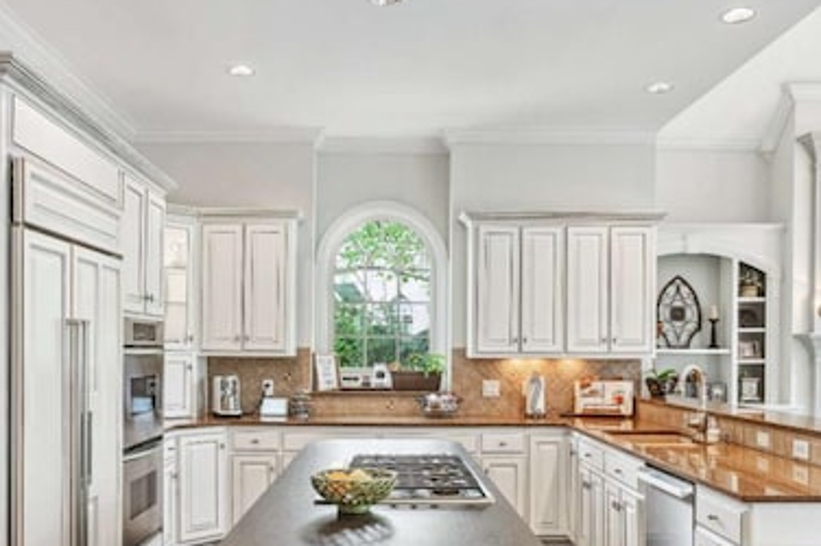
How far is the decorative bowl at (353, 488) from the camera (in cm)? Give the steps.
Edges: (310, 482), (395, 482)
Actual size ≈ 26.0 cm
Size in pixels = 395 - 310 = 85 px
Focal length ≈ 790 px
Distance = focal length · actual size / size in pixels = 790 · 26.0 / 85 = 241.6 cm
